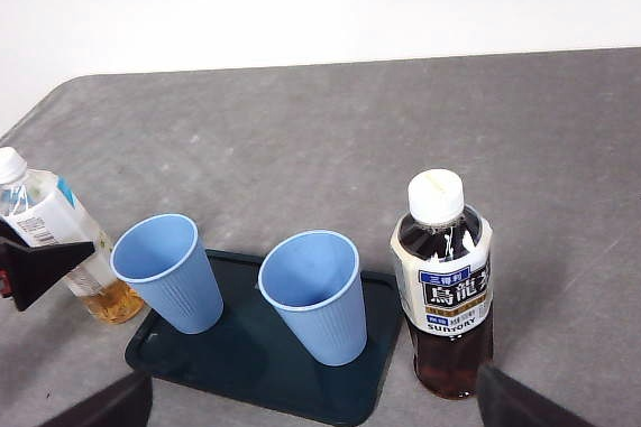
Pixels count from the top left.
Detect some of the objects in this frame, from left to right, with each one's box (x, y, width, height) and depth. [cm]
- blue plastic cup: [110, 214, 113, 120]; 50.3 cm
- black tray: [125, 250, 277, 177]; 48.6 cm
- blue plastic cup: [258, 230, 109, 136]; 45.6 cm
- dark tea bottle: [391, 169, 102, 230]; 29.7 cm

